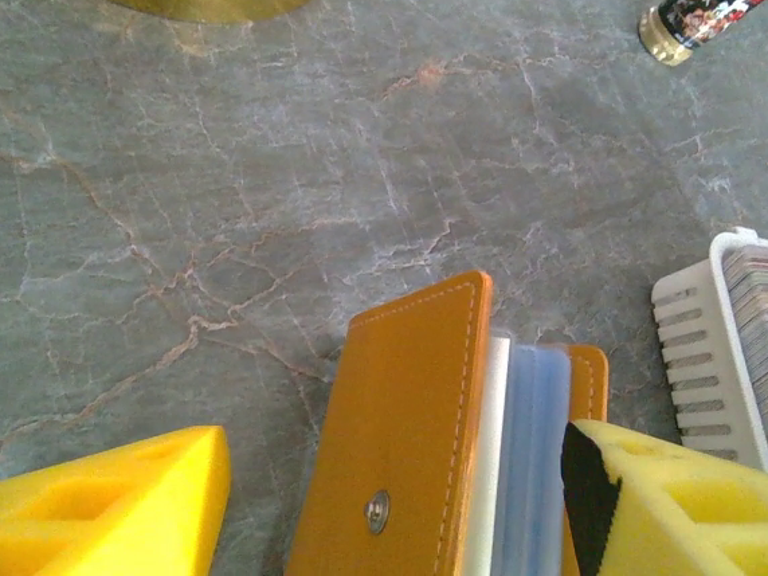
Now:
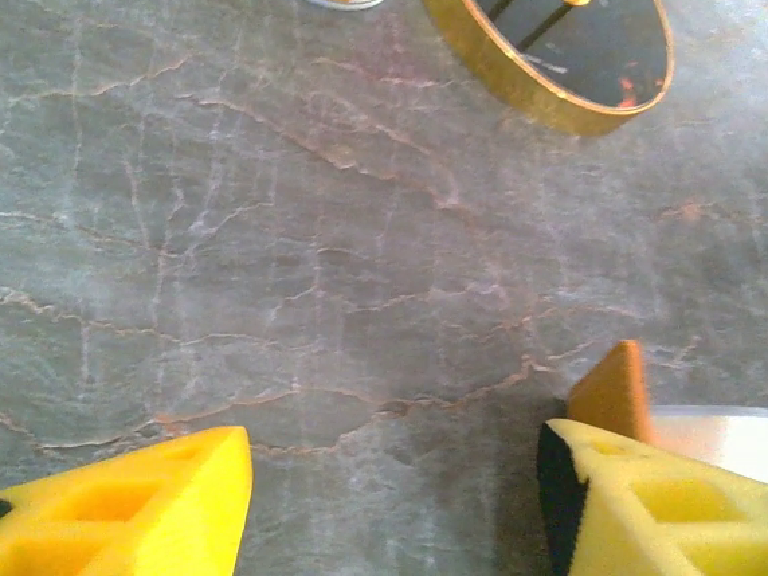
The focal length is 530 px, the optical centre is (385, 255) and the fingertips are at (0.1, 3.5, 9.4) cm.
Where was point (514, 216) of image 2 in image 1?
[156, 150]
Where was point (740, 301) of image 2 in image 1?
[509, 160]
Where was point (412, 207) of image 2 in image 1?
out of view
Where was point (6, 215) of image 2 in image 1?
out of view
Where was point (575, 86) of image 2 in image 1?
out of view
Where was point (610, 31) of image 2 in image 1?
out of view
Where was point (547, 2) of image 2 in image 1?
out of view
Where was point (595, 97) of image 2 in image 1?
out of view
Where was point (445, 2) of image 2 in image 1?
out of view
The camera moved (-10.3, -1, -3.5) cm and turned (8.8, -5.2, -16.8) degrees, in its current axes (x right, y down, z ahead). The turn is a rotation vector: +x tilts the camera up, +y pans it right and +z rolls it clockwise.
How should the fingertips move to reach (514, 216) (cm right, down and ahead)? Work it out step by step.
In image 1: (156, 150)
Lens distortion: small
Corrected for the turn = (156, 150) rotated by (-8.8, 5.2, 16.8) degrees = (241, 183)
Shift in x = 241 - 514 = -273 px
Pixels from centre = 241 - 385 = -144 px
Depth = (focal length * move right - pixels from centre * move ahead) / shift = (530 * (-10.3) - (-144) * (-3.5)) / (-273) = (-5459 - 504) / (-273) = -5963 / (-273) = 21.8 cm
Right of the camera = (x - centre x) * depth / focal length = (514 - 385) * 21.8 / 530 = 5.3 cm
Down from the camera = (y - centre y) * depth / focal length = (216 - 255) * 21.8 / 530 = -1.6 cm
From the fingertips = (right, down, depth) - fingertips = (5.3, -1.6, 21.8) - (0.1, 3.5, 9.4) = (5.2, -5.1, 12.4) cm
Between the fingers? no
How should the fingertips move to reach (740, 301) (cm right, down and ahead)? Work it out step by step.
In image 1: (509, 160)
Lens distortion: small
Corrected for the turn = (509, 160) rotated by (-8.8, 5.2, 16.8) degrees = (570, 287)
Shift in x = 570 - 740 = -170 px
Pixels from centre = 570 - 385 = 185 px
Depth = (focal length * move right - pixels from centre * move ahead) / shift = (530 * (-10.3) - 185 * (-3.5)) / (-170) = (-5459 - (-647.5)) / (-170) = -4811.5 / (-170) = 28.3 cm
Right of the camera: about 19.2 cm
Down from the camera: about 2.5 cm
From the fingertips = (right, down, depth) - fingertips = (19.2, 2.5, 28.3) - (0.1, 3.5, 9.4) = (19.1, -1.0, 18.9) cm
Between the fingers? no
